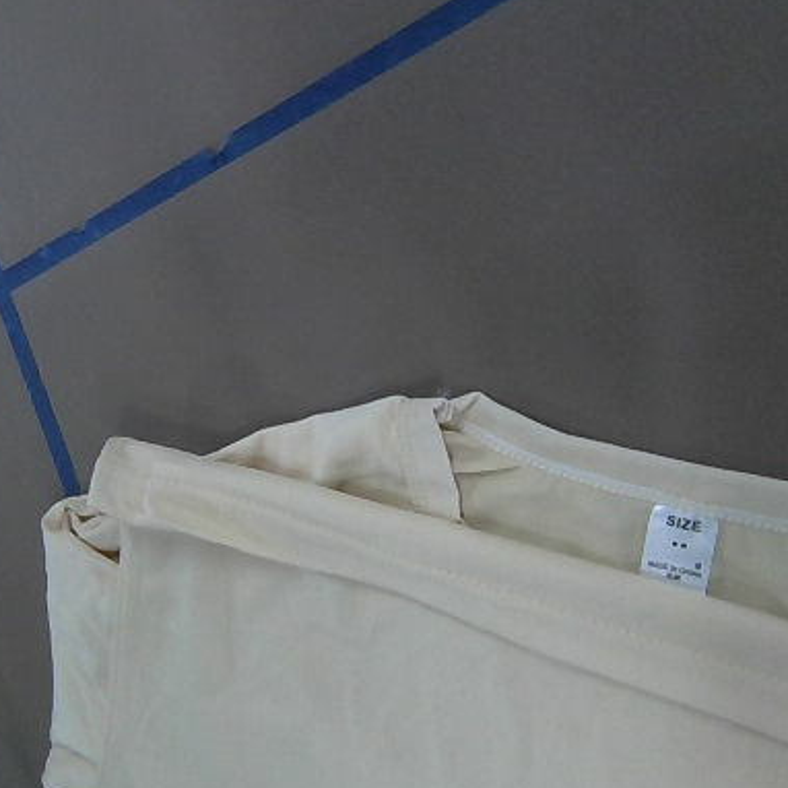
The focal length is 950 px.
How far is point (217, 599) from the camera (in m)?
0.389
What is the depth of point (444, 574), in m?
0.336
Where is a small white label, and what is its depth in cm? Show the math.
Location: (681, 539)
Opposite edges: (670, 581), (689, 512)
Apparent span = √((689 - 670)² + (581 - 512)²) = 72 px
Physical span ≈ 2.3 cm
Distance = focal length · physical span / apparent span = 950 · 2.3 / 72 = 30.3 cm
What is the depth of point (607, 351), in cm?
31.0
